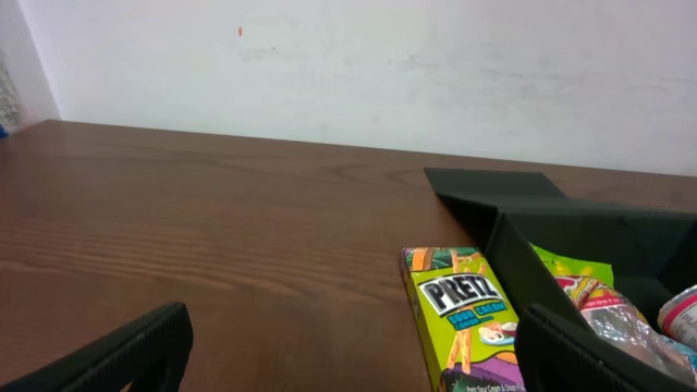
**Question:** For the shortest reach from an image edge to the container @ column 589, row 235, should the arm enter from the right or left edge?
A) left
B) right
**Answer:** B) right

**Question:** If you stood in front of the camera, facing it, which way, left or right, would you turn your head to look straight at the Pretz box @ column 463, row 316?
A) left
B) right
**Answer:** A) left

